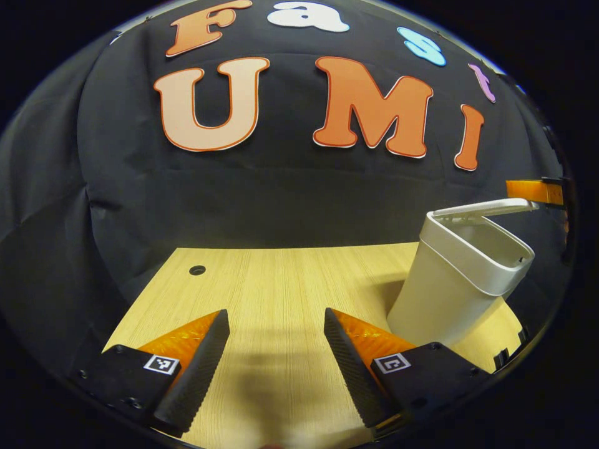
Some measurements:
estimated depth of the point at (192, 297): 42.0 centimetres
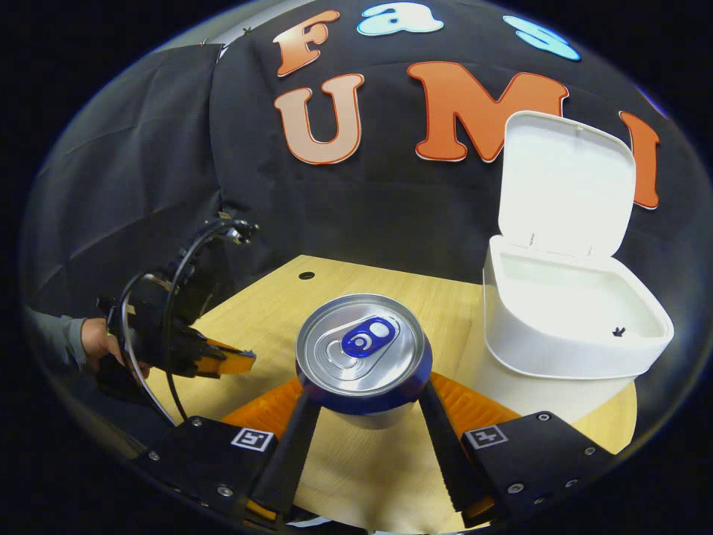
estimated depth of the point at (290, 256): 85.1 centimetres
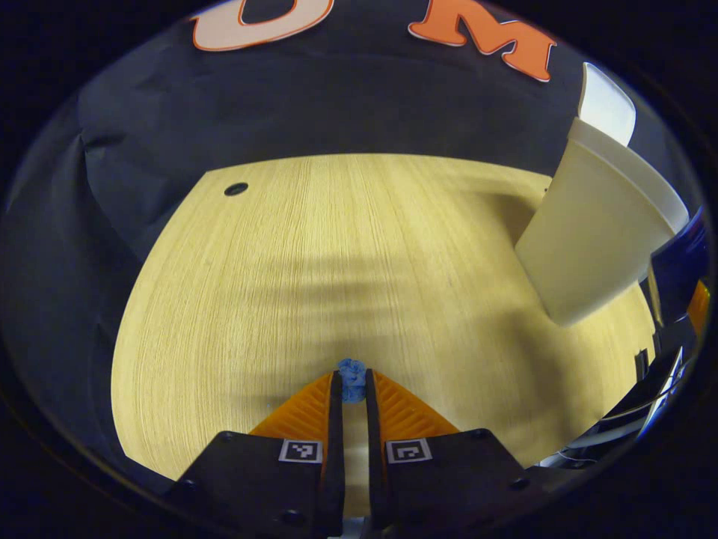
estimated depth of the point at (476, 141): 35.5 centimetres
